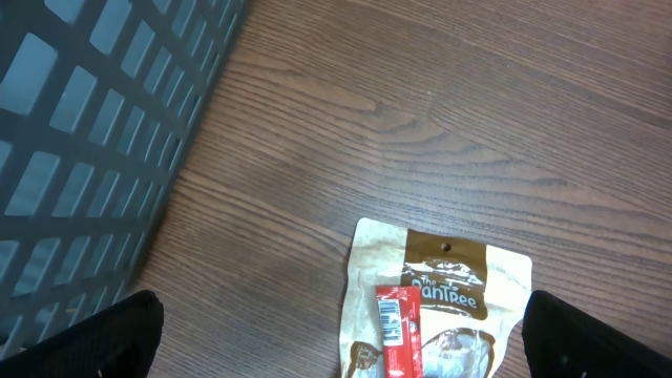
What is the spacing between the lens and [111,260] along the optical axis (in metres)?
0.224

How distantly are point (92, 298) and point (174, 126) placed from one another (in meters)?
0.126

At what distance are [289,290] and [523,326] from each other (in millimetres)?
225

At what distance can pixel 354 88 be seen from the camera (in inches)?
12.26

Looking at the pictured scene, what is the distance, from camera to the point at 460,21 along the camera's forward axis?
1.062ft

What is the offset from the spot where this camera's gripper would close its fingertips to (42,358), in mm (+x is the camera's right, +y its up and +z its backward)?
(-50, 5, 37)

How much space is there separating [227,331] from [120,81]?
0.683 feet

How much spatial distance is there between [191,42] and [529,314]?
0.780 feet

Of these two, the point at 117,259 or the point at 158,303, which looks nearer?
the point at 158,303

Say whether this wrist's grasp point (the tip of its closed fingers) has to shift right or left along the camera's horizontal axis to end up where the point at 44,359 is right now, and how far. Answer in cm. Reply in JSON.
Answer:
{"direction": "left", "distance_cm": 4.9}

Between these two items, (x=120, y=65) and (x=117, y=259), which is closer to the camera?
(x=120, y=65)

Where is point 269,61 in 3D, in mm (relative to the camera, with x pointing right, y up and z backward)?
(-63, 118, -312)

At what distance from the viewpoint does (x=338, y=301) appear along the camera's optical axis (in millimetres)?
288

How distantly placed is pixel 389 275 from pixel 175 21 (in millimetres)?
229

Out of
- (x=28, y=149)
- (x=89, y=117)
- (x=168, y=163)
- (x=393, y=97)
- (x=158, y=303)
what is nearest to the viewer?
(x=158, y=303)

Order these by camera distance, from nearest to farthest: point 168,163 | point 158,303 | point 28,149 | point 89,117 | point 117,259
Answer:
point 158,303 < point 28,149 < point 89,117 < point 117,259 < point 168,163

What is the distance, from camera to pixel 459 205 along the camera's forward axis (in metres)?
0.302

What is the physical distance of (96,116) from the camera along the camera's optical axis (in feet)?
0.519

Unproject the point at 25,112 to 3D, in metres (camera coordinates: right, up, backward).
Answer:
(-0.112, 0.028, -0.121)

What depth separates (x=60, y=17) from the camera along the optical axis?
0.398 feet

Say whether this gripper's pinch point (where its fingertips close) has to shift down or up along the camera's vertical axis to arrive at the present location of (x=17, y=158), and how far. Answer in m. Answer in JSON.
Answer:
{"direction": "up", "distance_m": 0.045}

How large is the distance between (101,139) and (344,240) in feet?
0.624

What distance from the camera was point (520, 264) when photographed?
0.963 feet

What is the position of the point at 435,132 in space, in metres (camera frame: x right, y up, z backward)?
(0.088, 0.052, -0.309)

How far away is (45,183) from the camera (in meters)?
0.142

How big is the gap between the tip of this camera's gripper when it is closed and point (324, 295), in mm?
202
